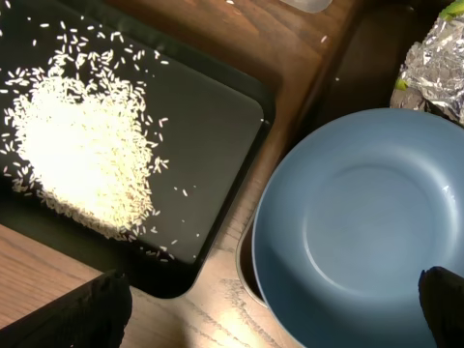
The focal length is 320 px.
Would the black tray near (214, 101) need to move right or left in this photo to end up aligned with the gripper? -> Right
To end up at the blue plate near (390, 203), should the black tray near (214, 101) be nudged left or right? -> Right
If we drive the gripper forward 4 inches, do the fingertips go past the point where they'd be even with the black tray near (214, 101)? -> No
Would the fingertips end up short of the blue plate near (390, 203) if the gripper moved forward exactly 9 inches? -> No
